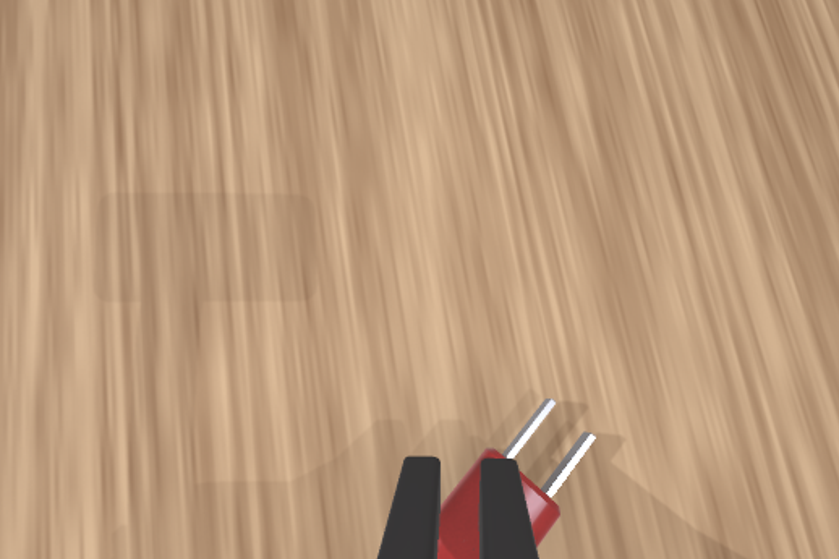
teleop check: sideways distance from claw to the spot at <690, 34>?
right by 7.4 cm
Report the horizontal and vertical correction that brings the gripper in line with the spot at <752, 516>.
right by 7.7 cm and down by 2.6 cm
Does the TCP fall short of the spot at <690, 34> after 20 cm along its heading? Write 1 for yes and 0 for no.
0
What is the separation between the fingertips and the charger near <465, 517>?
approx. 1.0 cm
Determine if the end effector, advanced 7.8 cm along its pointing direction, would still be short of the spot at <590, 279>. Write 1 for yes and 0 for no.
0
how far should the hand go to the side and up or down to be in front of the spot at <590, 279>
right by 3.6 cm and up by 2.8 cm
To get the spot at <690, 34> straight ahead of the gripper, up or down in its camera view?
up
